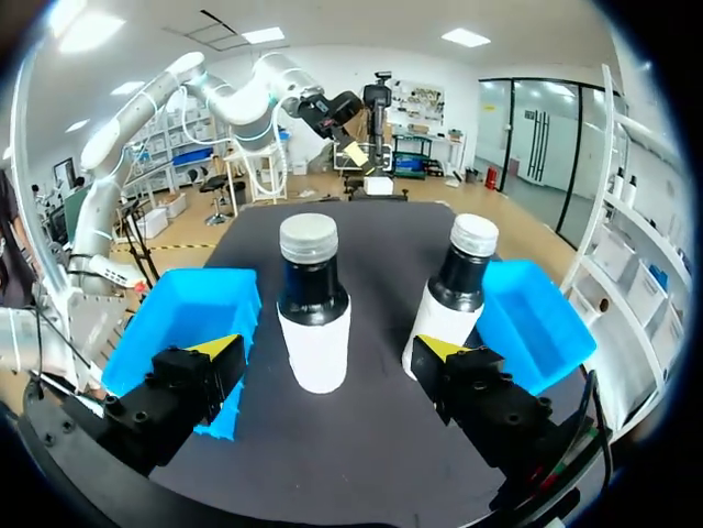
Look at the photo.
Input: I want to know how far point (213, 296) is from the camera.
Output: approximately 32.8 cm
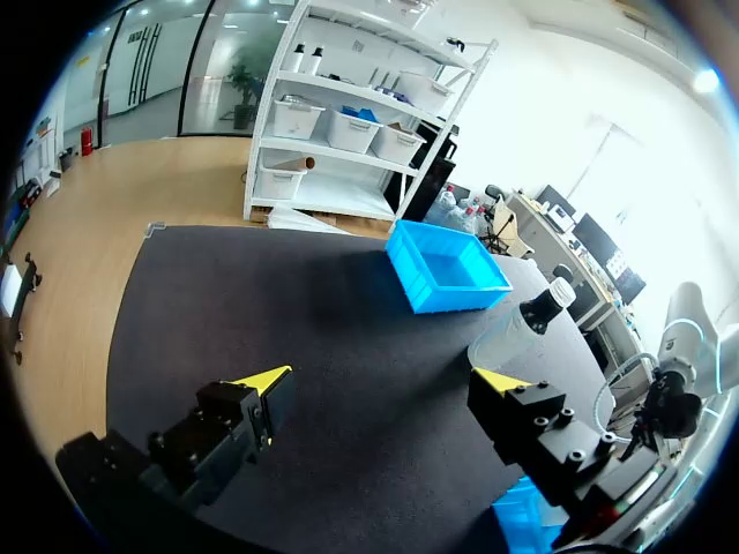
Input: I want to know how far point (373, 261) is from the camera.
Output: approximately 45.2 cm
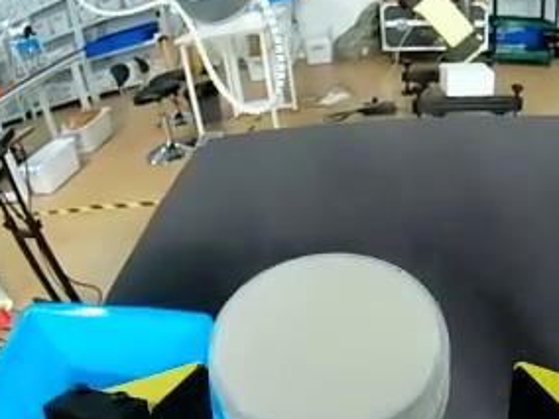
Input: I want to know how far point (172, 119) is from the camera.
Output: approximately 289.4 cm
